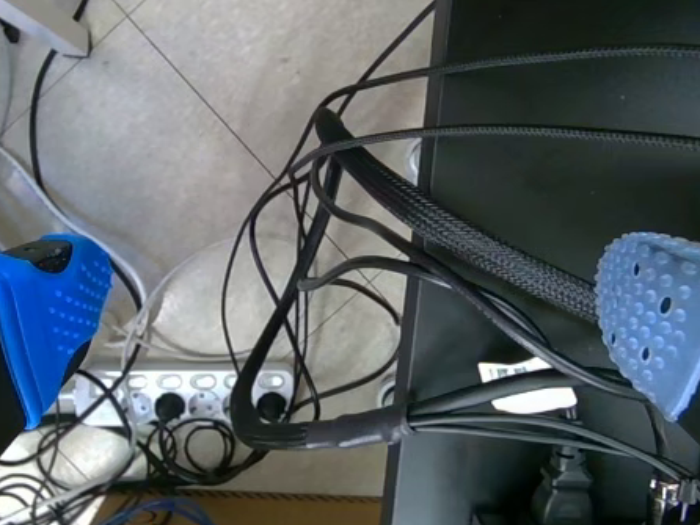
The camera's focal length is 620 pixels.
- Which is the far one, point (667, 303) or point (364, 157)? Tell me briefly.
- Point (364, 157) is further.
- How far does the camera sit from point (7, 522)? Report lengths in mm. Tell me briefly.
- Close to 755mm.
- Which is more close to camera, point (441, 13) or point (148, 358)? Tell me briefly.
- Point (441, 13), by the look of it.
